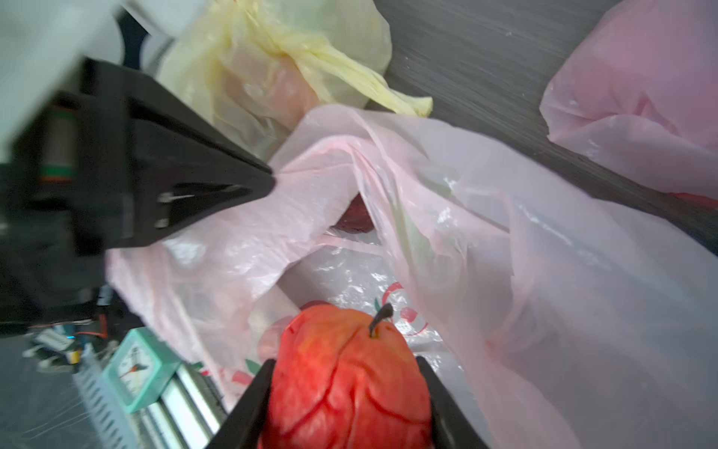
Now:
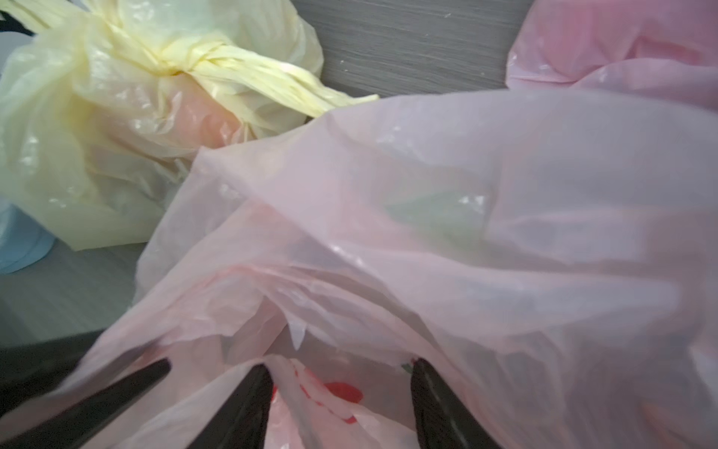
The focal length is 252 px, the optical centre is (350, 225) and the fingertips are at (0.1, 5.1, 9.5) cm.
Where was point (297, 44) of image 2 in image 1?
[374, 44]
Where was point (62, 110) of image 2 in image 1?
[207, 71]
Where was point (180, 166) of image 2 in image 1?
[269, 124]
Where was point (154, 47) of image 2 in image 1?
[274, 36]
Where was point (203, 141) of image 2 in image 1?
[291, 108]
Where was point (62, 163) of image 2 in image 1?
[202, 108]
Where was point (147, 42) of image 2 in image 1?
[270, 32]
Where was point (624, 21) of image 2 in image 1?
[630, 86]
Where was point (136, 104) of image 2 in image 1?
[253, 74]
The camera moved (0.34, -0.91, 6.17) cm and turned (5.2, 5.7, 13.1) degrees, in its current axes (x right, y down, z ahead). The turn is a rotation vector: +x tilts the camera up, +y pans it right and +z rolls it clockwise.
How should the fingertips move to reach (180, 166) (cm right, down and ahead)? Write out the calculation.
Same point in image 1: (269, 124)
Lens distortion: small
Corrected for the turn = (269, 124) rotated by (-5.2, -5.7, -13.1) degrees = (224, 170)
Shift in x = 224 - 180 = 44 px
Pixels from centre = 224 - 350 = -126 px
Depth = (focal length * move right - pixels from centre * move ahead) / shift = (252 * 0.34 - (-126) * 6.17) / 44 = (85.68 - (-777.42)) / 44 = 863.1 / 44 = 19.6 cm
Right of the camera ≈ -13.2 cm
Down from the camera ≈ -4.3 cm
Offset = (right, down, depth) - fingertips = (-13.2, -4.3, 19.6) - (0.1, 5.1, 9.5) = (-13.3, -9.4, 10.1) cm
Between the fingers? no
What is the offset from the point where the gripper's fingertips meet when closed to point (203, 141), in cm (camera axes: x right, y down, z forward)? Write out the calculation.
Same point in image 1: (291, 108)
Lens distortion: small
Corrected for the turn = (291, 108) rotated by (-5.2, -5.7, -13.1) degrees = (244, 150)
Shift in x = 244 - 203 = 41 px
Pixels from centre = 244 - 350 = -106 px
Depth = (focal length * move right - pixels from centre * move ahead) / shift = (252 * 0.34 - (-106) * 6.17) / 41 = (85.68 - (-654.02)) / 41 = 739.7 / 41 = 18.0 cm
Right of the camera ≈ -10.5 cm
Down from the camera ≈ -5.6 cm
Offset = (right, down, depth) - fingertips = (-10.5, -5.6, 18.0) - (0.1, 5.1, 9.5) = (-10.6, -10.7, 8.5) cm
Between the fingers? no
